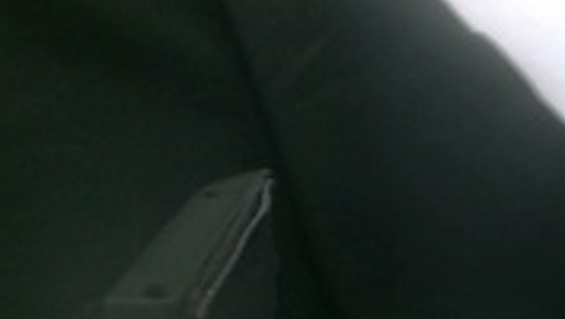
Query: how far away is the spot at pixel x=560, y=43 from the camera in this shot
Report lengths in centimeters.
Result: 17.2
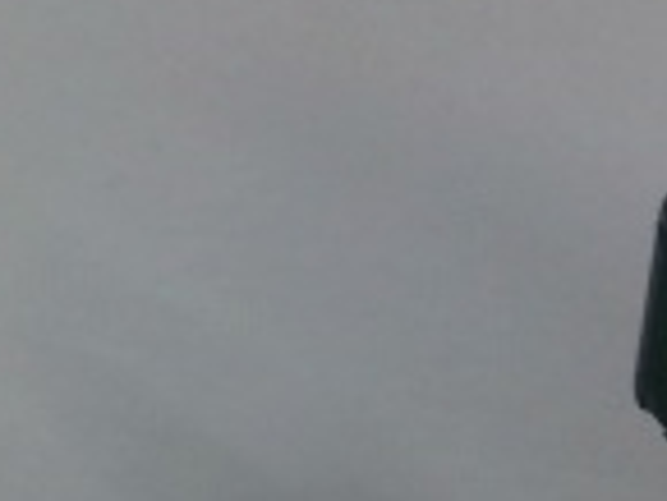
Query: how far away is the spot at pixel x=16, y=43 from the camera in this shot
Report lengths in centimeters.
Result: 19.9
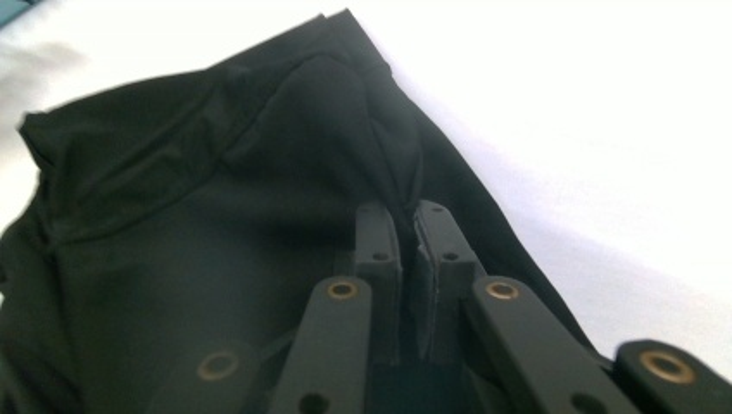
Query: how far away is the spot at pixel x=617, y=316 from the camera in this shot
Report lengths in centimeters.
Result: 13.0
